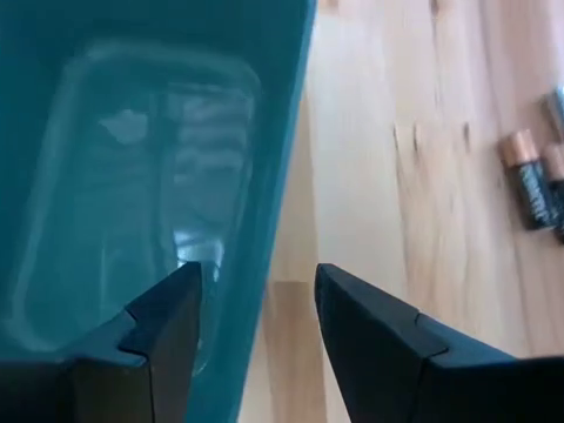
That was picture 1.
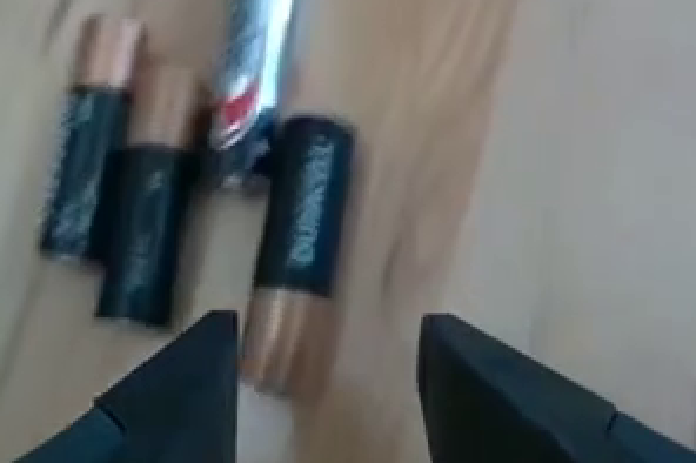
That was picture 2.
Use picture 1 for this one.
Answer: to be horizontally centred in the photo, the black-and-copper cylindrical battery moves left.
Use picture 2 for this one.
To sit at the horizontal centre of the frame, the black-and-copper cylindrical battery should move right.
